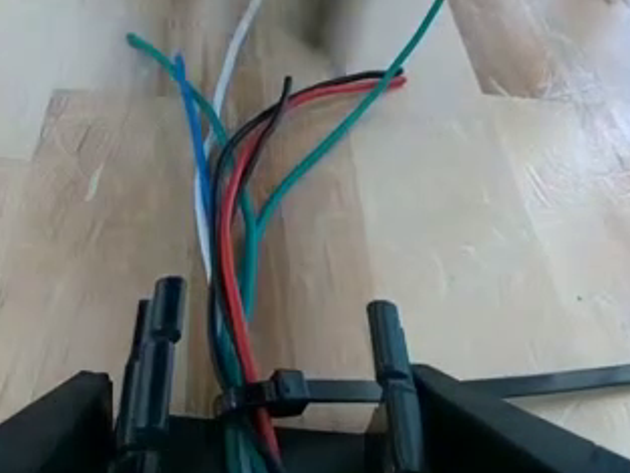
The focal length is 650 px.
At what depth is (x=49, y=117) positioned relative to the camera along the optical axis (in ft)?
0.588

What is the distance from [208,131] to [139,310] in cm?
6.6

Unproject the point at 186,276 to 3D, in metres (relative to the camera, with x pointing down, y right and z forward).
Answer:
(0.010, -0.031, 0.153)

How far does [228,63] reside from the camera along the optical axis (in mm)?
211

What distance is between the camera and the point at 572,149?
215 mm

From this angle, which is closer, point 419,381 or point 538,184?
point 419,381

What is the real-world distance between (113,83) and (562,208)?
13.5 cm

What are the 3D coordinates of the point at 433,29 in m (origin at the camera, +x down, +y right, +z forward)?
(-0.073, 0.041, 0.247)

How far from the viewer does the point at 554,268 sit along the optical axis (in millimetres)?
180

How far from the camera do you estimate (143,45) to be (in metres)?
0.207

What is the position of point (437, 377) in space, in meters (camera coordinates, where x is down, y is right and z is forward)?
(0.022, 0.018, 0.103)

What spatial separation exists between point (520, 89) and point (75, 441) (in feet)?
0.648

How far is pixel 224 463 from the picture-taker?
0.117 m

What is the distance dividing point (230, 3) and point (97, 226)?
0.114 meters

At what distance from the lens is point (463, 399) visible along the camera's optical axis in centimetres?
9.4

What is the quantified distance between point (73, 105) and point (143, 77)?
0.99 inches

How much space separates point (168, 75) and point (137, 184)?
0.048m

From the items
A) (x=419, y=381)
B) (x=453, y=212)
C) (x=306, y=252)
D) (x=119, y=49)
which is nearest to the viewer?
(x=419, y=381)

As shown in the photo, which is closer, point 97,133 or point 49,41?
point 97,133

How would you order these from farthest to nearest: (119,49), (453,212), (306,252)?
(119,49) → (453,212) → (306,252)

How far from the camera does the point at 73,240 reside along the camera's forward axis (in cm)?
15.3

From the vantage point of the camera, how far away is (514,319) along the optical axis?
16.6cm

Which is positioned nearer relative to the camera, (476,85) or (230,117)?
(230,117)
